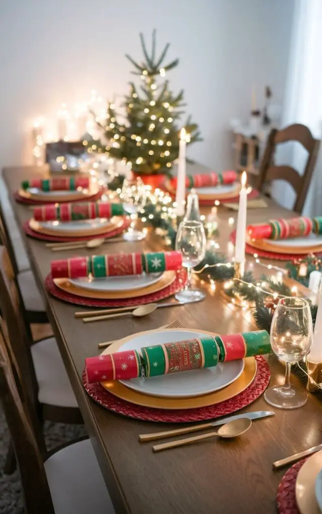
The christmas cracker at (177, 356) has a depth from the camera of 1.72 m.
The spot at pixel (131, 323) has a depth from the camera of 2.00 m.
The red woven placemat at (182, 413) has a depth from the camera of 1.64 m.
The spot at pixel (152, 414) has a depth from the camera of 1.63 m.
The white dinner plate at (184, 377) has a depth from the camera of 1.74 m.
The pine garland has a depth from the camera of 2.25 m.
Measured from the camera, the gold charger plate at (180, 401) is 1.66 m away.
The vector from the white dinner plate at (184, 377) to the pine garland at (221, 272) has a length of 0.56 m.
